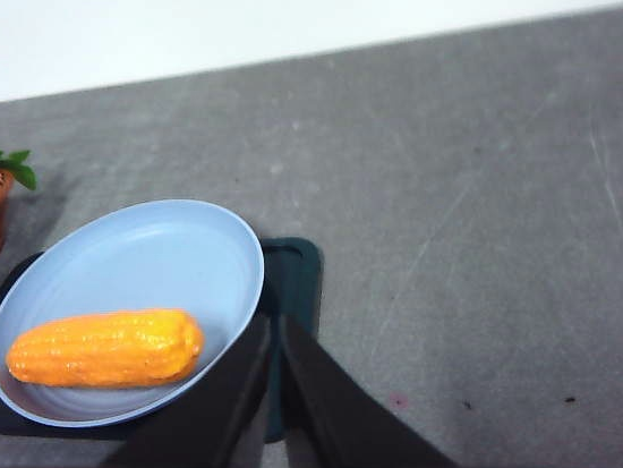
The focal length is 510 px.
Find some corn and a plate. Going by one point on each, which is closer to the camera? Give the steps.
Corn: pixel (108, 348), depth: about 30.3 cm
Plate: pixel (148, 249), depth: about 42.5 cm
Compare the depths: 30.3 < 42.5
Closer: corn
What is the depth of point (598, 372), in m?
0.28
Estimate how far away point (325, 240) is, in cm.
41.1
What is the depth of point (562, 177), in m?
0.41
